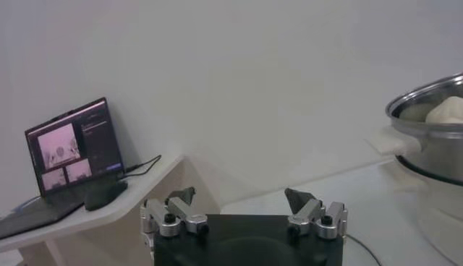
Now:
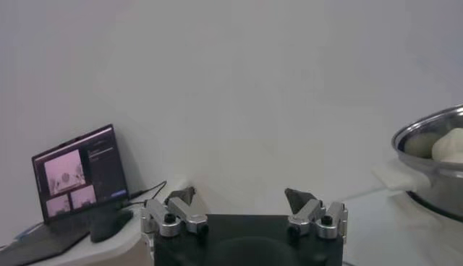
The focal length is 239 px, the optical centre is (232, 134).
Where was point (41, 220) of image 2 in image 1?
[38, 194]
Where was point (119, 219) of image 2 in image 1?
[113, 188]
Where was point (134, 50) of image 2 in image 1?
[125, 19]
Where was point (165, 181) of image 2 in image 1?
[160, 155]
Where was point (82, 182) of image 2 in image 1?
[77, 156]
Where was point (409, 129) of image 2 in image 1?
[404, 98]
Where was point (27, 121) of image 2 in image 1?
[18, 94]
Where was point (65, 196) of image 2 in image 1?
[60, 169]
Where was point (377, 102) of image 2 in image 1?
[374, 75]
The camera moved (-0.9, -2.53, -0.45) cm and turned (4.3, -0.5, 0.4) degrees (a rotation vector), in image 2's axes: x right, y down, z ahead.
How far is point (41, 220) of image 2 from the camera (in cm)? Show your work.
Match in image 1: (38, 194)
Lens distortion: small
With the camera's turn undone = (38, 194) rotated by (-4.3, 0.5, -0.4) degrees = (38, 214)
Parallax in y = 214 - 220 = -6 px, too small to triangulate
Estimated depth: about 88.0 cm
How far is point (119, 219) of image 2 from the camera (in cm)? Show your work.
Match in image 1: (113, 188)
Lens distortion: small
With the camera's turn undone = (113, 188) rotated by (-4.3, 0.5, -0.4) degrees = (114, 208)
Parallax in y = 208 - 219 = -11 px
Pixels from centre = 208 - 134 = 74 px
Depth = (focal length * move down - pixels from centre * move ahead) / parallax = (239 * (-2.53) - 74 * (-0.45)) / (-11) = (-604.67 - (-33.3)) / (-11) = -571.37 / (-11) = 51.9 cm
